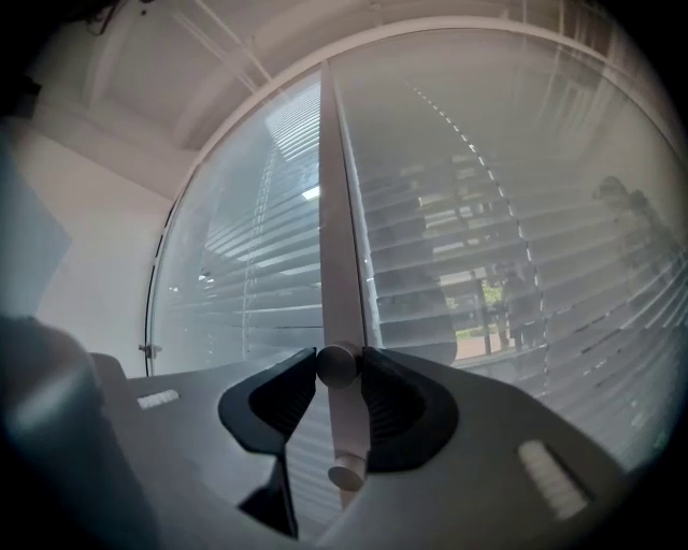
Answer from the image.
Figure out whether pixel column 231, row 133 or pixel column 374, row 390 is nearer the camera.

pixel column 374, row 390

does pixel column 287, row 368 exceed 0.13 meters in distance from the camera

No

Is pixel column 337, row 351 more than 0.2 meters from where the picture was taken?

No

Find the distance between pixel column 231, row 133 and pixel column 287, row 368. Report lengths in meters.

1.207

